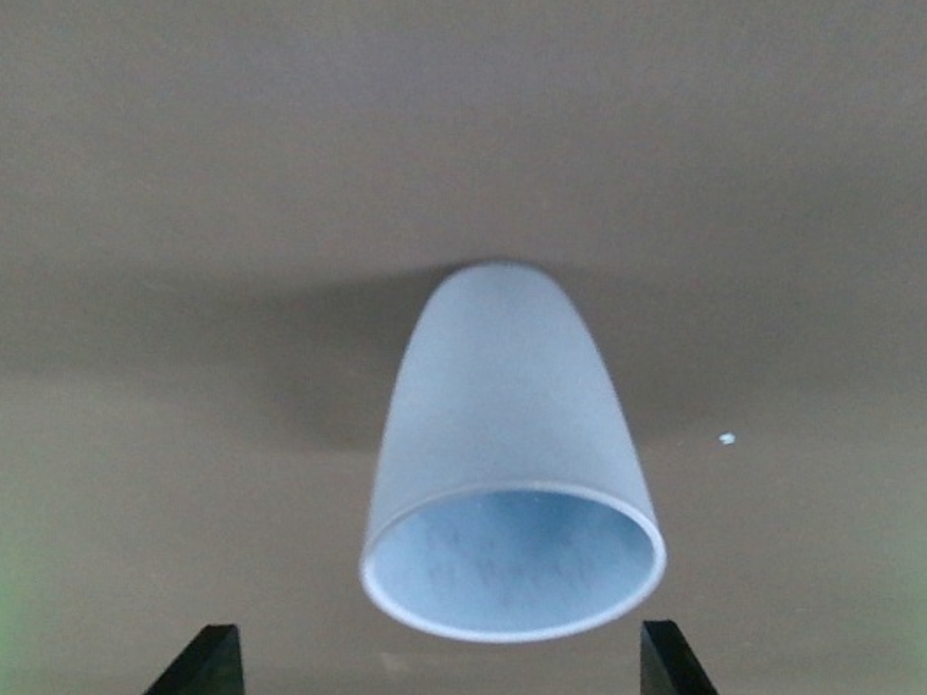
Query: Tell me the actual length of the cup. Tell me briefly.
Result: The longest visible dimension of the cup is 0.12 meters.
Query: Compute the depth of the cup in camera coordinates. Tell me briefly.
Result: Along the camera's viewing axis, the cup is 0.16 meters out.
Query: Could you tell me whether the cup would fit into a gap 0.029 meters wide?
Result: no
